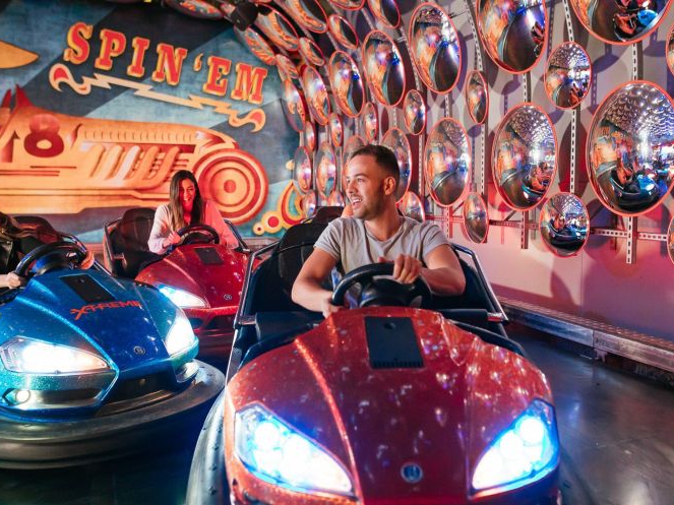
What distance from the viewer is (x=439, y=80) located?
371cm

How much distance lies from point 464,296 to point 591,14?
1.63 metres

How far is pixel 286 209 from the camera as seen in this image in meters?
7.51

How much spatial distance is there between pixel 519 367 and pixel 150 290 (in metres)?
1.48

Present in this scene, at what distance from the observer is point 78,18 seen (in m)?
6.69

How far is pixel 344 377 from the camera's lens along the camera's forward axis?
0.83 meters

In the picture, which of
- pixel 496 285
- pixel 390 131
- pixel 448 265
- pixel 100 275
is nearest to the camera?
pixel 448 265

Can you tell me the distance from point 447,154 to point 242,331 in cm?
272

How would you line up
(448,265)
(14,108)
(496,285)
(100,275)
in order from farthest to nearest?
1. (14,108)
2. (496,285)
3. (100,275)
4. (448,265)

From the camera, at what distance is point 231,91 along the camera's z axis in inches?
286

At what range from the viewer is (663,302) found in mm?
2473

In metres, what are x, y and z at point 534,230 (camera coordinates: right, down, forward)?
(1.18, -0.13, 3.30)

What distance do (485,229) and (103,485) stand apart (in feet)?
8.73

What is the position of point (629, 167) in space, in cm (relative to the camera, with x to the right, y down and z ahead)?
(125, -36, 234)

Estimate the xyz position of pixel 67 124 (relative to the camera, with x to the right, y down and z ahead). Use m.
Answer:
(-3.24, -1.54, 6.71)

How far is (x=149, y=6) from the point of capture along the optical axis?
6.95 metres

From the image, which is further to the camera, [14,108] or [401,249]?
[14,108]

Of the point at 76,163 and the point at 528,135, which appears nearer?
the point at 528,135

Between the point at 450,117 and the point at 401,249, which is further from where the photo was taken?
the point at 450,117

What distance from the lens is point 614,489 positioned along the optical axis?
1.47m

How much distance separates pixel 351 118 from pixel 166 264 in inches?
142

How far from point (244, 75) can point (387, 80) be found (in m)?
3.43

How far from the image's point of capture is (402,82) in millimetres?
4311
